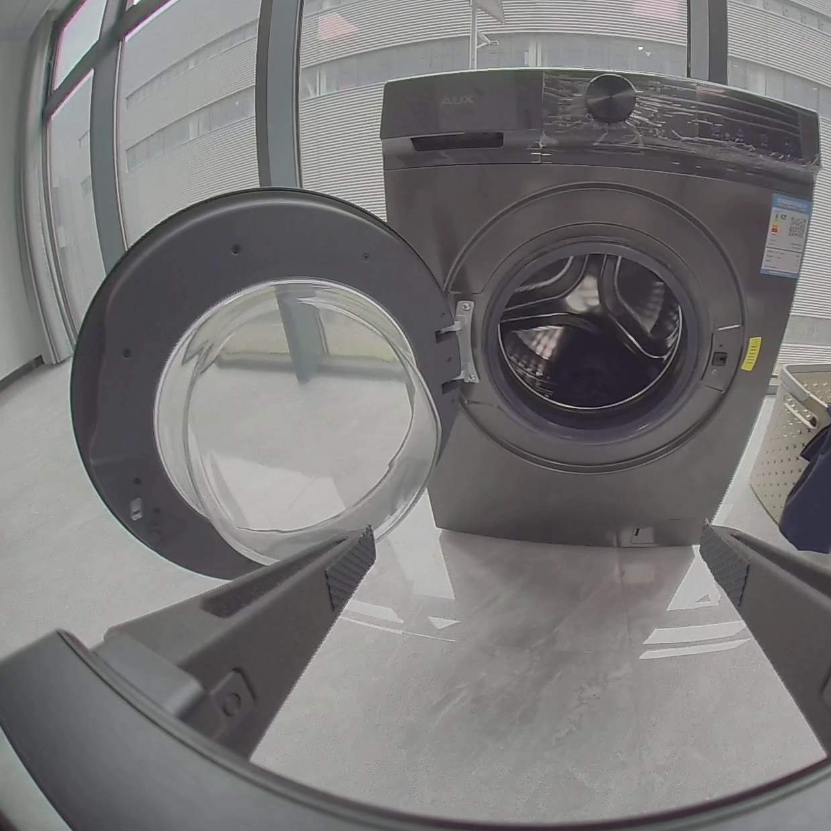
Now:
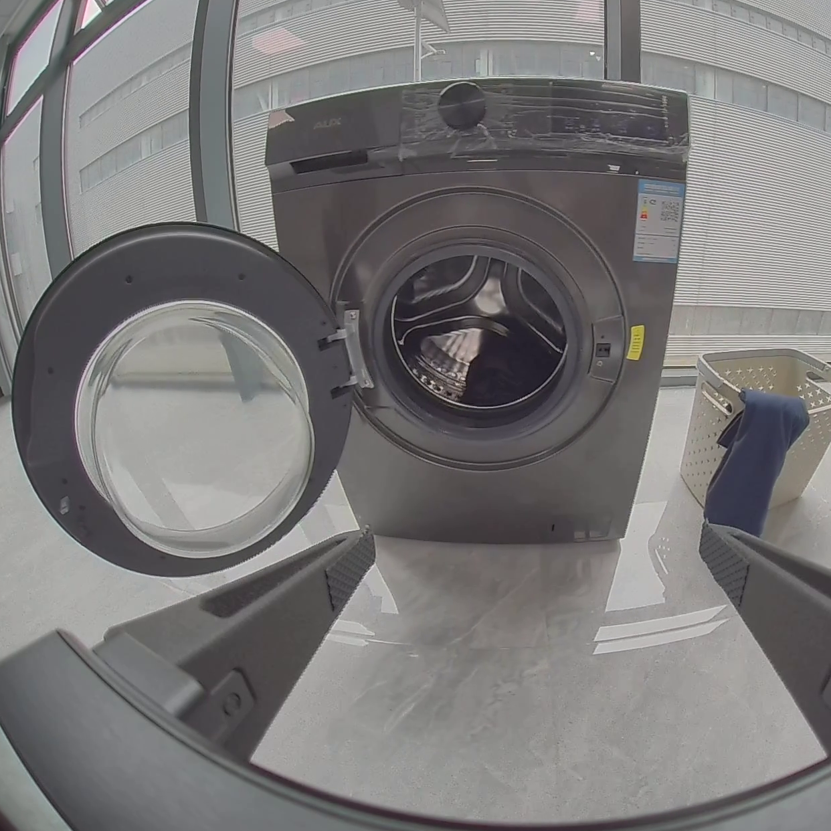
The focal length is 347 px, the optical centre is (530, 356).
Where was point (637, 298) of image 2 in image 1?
[758, 309]
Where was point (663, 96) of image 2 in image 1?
[798, 113]
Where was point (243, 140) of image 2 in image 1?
[312, 121]
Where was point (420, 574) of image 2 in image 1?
[498, 573]
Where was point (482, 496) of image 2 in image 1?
[572, 498]
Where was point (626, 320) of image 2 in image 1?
[745, 330]
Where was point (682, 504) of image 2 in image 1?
[752, 514]
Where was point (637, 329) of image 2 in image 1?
[755, 340]
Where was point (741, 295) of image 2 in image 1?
[807, 306]
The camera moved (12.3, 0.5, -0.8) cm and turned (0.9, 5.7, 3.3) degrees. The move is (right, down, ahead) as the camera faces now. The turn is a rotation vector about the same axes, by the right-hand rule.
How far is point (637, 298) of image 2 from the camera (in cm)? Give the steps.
Match in image 1: (758, 309)
Lens distortion: too large to triangulate
Depth ≈ 47.5 cm
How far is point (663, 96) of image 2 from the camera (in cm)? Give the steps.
Match in image 1: (798, 113)
Lens distortion: too large to triangulate
Depth ≈ 36.3 cm
